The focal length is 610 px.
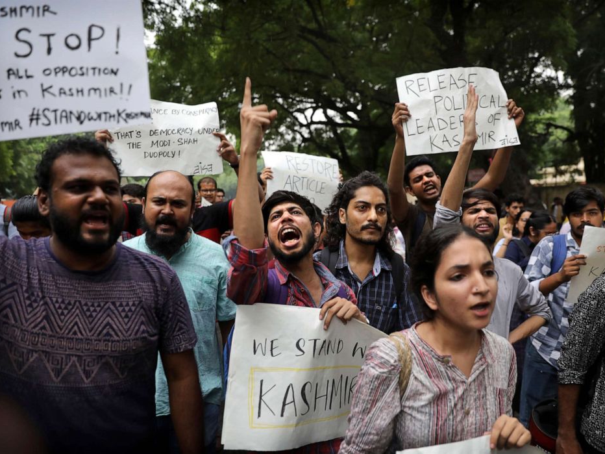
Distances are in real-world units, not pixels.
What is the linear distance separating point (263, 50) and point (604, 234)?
12.6m

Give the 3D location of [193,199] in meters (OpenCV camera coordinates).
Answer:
(-0.61, -0.15, 3.43)

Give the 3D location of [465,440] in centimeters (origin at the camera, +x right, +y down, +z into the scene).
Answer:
(54, 71, 201)

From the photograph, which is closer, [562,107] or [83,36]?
[83,36]

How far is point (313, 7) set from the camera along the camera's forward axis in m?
15.5

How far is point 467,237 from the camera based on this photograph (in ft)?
7.07

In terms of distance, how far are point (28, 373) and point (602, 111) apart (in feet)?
70.5

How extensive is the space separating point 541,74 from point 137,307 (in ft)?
57.7

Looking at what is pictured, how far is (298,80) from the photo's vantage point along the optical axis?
53.7 ft

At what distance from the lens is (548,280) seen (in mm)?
4142

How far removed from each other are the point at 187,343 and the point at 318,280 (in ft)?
3.05

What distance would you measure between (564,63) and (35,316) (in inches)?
651

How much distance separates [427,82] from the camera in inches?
175

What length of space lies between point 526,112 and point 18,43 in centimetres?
1702

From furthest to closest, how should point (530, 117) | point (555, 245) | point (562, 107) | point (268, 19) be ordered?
point (562, 107), point (530, 117), point (268, 19), point (555, 245)

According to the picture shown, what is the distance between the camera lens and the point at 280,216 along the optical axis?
2.95 m

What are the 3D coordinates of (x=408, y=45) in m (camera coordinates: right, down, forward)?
(2.66, -4.53, 15.18)

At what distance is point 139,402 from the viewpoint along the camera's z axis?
2076mm

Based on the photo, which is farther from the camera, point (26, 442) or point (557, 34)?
point (557, 34)

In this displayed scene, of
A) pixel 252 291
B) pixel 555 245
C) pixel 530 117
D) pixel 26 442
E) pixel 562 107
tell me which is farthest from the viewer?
pixel 562 107

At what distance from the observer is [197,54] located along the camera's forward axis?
1489 centimetres

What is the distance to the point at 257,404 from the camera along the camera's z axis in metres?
2.64
